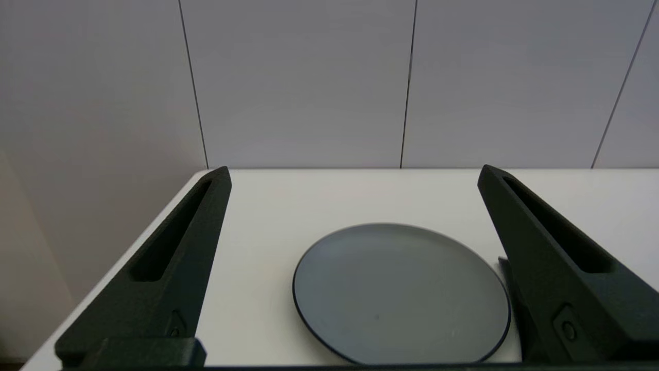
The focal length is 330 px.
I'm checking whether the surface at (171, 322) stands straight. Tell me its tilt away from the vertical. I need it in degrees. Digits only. 0
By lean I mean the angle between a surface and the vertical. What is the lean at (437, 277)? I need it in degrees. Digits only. 83
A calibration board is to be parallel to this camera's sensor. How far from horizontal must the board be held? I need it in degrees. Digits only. 64
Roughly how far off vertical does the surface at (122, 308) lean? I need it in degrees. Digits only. 87
